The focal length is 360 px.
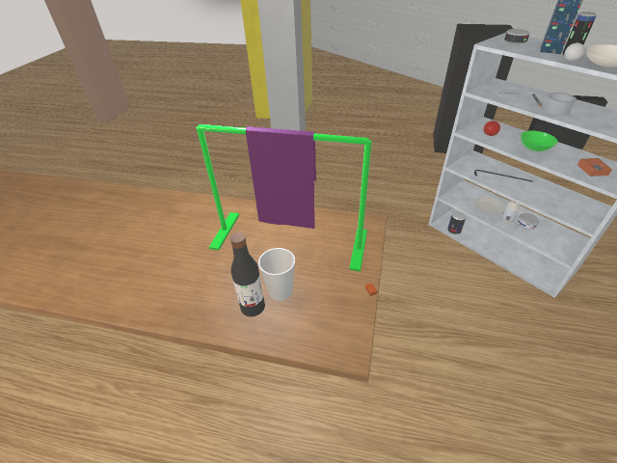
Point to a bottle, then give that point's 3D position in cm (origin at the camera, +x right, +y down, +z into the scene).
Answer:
(246, 278), at (-13.2, 10.0, 76.8)

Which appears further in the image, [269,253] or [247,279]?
[269,253]

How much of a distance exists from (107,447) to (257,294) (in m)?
0.951

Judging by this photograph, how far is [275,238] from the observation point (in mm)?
1061

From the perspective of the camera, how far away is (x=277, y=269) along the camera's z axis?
90.7 centimetres

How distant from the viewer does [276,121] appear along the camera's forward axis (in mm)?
2724

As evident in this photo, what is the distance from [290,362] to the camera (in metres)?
0.780

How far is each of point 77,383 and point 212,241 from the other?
3.097 ft

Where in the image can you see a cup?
(277, 265)

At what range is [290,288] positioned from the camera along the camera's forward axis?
87.9cm

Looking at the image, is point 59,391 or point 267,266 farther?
point 59,391

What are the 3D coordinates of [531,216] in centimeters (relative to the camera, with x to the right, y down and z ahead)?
(107.7, -7.2, 174.0)

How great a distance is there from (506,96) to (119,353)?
6.409ft

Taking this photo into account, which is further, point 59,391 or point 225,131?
point 59,391

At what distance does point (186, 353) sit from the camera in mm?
1515

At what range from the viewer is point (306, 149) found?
82.7 centimetres

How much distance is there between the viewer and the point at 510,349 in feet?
4.872

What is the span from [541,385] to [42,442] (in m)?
1.835

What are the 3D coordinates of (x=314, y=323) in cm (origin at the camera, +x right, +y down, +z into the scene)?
(1.5, 21.5, 84.1)
